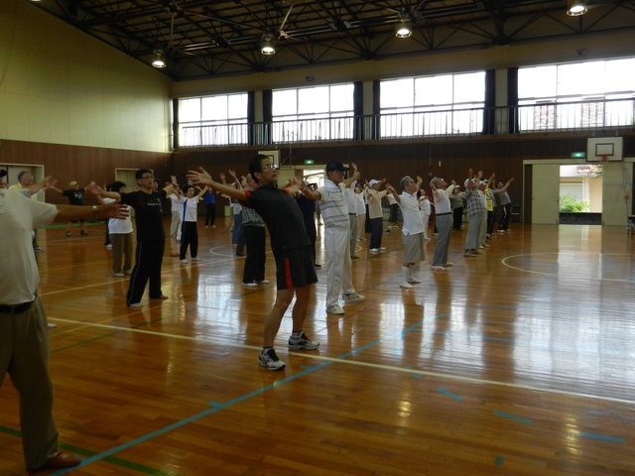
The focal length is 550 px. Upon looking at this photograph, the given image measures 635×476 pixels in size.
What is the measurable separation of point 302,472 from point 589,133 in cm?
2032

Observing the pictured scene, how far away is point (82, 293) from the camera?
7.70 metres

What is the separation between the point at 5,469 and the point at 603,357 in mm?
4360

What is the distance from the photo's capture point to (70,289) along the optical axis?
26.2ft

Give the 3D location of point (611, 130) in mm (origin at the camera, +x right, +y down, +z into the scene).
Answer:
(10516, -3848, 19641)

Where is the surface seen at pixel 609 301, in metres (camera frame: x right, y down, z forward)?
(3.61, 0.79, 6.79)

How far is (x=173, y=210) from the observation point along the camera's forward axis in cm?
1499

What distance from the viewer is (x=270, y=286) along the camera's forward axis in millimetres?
8164

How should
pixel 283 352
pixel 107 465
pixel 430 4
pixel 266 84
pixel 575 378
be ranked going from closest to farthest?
pixel 107 465, pixel 575 378, pixel 283 352, pixel 430 4, pixel 266 84

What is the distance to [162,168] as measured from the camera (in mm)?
27172

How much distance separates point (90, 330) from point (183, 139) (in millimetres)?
23230

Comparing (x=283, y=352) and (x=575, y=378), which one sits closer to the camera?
(x=575, y=378)

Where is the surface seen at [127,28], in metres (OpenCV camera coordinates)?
(-8.25, -9.11, 23.86)

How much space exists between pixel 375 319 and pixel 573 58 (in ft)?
59.8

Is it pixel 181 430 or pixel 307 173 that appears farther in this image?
pixel 307 173

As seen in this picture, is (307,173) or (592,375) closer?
(592,375)

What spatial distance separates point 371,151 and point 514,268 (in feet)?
46.9

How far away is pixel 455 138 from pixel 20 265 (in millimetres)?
20466

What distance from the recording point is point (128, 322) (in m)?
5.97

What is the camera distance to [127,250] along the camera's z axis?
30.2 feet

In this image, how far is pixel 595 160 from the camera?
771 inches

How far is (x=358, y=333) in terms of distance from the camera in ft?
17.8

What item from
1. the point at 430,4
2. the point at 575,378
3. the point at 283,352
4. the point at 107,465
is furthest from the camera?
the point at 430,4
